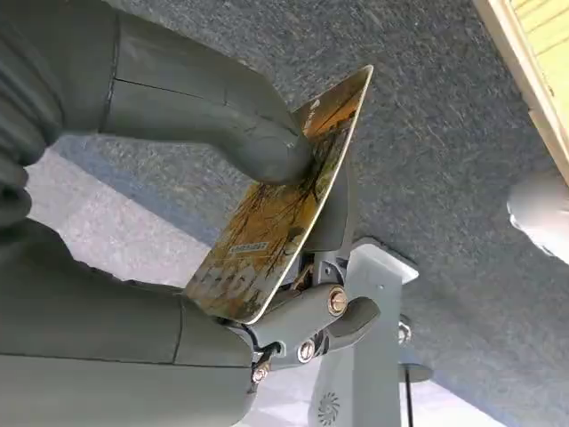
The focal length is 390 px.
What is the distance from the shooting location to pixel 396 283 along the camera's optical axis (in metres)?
1.28

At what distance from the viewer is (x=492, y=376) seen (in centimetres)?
188.7

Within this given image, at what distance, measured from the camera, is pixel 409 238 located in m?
1.21

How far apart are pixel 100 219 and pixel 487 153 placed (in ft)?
3.97

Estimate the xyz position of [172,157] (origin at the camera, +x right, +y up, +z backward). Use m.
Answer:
(-0.312, 0.155, -1.079)

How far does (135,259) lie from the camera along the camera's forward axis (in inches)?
58.47

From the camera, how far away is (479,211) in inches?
42.90

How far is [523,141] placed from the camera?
2.966 feet

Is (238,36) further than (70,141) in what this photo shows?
No

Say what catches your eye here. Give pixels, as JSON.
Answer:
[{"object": "card", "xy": [285, 209]}]

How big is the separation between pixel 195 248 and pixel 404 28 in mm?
979

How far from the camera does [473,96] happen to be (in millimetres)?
839

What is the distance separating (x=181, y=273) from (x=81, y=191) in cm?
48.9

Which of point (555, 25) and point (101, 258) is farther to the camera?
point (101, 258)

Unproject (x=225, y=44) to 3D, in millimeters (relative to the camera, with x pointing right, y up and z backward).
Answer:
(-125, 361, -823)

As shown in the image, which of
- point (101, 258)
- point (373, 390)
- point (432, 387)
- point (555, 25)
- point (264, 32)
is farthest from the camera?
point (432, 387)

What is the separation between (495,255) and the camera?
4.011 ft

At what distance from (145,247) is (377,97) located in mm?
990
